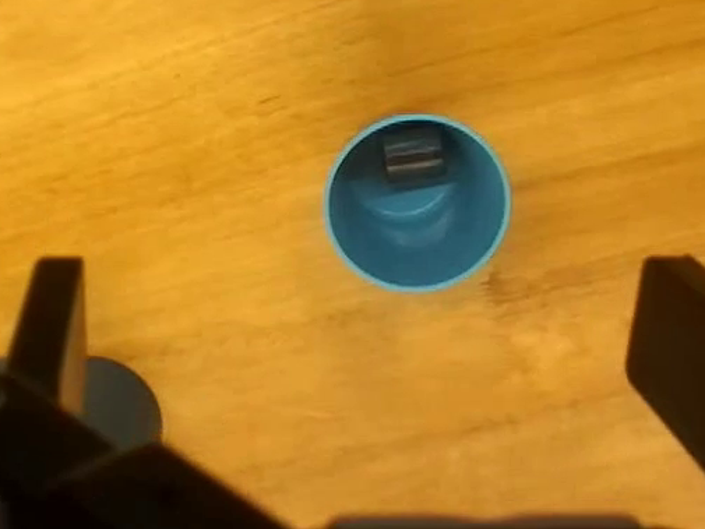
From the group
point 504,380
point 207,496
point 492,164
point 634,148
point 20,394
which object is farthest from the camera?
point 504,380

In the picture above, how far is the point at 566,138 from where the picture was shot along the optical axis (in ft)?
1.705

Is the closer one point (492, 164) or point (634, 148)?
point (492, 164)

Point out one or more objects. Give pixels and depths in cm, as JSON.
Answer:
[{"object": "cup", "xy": [416, 256], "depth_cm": 50.7}]

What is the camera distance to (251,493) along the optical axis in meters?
0.573

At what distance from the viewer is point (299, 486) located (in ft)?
1.877

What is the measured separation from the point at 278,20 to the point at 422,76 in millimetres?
76

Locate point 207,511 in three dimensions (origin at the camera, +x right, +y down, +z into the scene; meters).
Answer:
(-0.013, 0.021, 0.089)

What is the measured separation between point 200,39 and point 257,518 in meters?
0.438

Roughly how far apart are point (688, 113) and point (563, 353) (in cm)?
13.3

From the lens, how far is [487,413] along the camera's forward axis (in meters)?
0.561

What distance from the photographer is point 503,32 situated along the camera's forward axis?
0.504 metres

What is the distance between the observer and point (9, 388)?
11.2cm

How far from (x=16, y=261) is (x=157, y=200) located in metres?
0.086

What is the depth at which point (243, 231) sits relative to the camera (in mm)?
531

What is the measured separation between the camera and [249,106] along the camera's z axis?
51.2cm

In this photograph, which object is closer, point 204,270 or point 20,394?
point 20,394

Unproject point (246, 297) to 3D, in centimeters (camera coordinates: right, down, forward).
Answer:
(-5.7, 1.8, 54.2)
